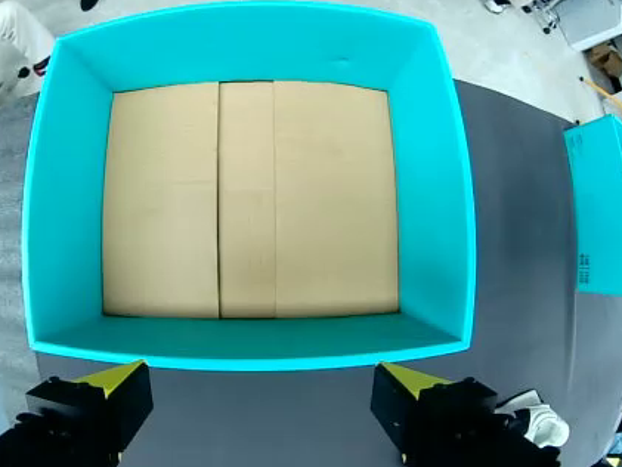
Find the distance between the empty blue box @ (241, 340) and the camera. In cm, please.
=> The empty blue box @ (241, 340) lies at roughly 24.8 cm from the camera.
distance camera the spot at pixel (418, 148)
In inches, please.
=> The camera is separated from the spot at pixel (418, 148) by 12.1 in.
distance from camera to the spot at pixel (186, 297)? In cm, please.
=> From the lens, the spot at pixel (186, 297) is about 31.8 cm away.
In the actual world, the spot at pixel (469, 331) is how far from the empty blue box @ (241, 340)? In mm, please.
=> The estimated distance from the empty blue box @ (241, 340) to the spot at pixel (469, 331) is 193 mm.
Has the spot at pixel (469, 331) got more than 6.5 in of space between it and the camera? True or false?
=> True
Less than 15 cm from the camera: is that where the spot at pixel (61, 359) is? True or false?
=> False
